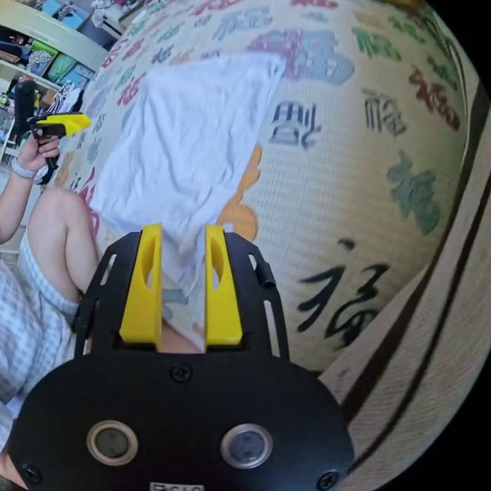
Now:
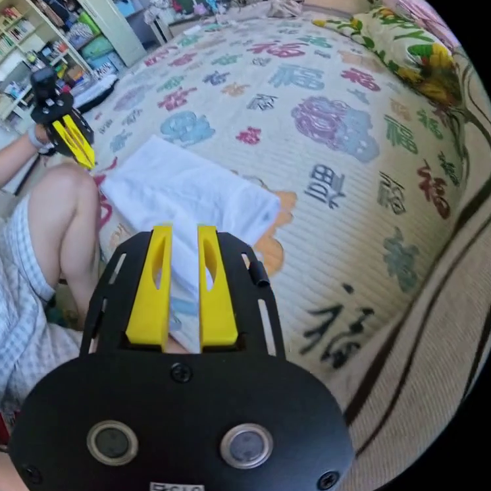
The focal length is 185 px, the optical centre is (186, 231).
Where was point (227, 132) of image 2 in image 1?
[180, 105]
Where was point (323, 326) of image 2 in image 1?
[322, 295]
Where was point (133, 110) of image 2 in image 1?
[99, 116]
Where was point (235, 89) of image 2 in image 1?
[180, 58]
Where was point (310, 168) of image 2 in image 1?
[272, 111]
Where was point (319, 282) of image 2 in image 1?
[307, 242]
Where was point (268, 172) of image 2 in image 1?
[225, 131]
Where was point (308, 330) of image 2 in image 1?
[303, 302]
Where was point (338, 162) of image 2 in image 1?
[305, 92]
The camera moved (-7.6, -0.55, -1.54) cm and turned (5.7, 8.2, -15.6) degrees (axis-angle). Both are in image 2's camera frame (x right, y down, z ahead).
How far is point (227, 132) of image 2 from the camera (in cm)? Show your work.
In image 1: (180, 105)
Lens distortion: too large to triangulate
Depth ≈ 31.9 cm
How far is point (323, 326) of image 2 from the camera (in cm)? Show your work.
In image 1: (322, 295)
Lens distortion: too large to triangulate
Depth ≈ 16.6 cm
